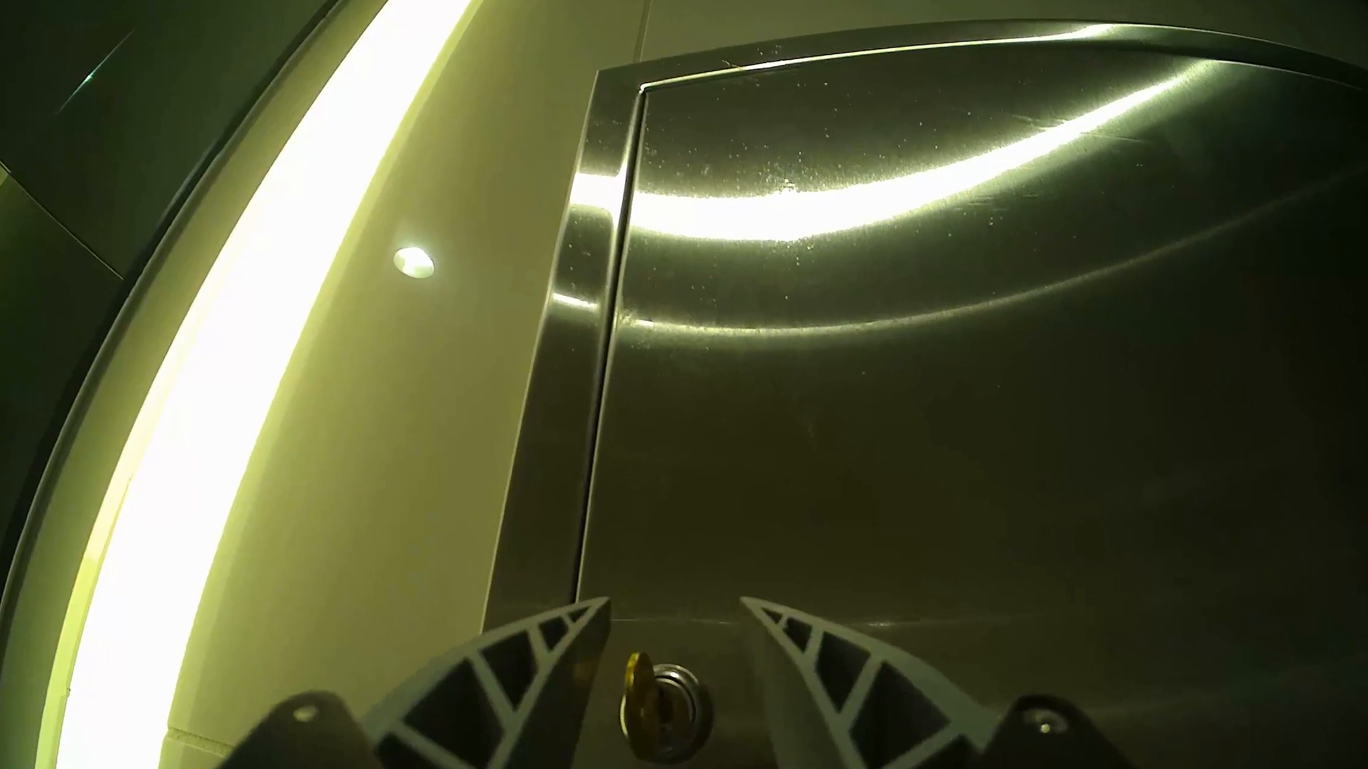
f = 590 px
width across the round chrome lock (cm) = 2
depth to the round chrome lock (cm) = 13
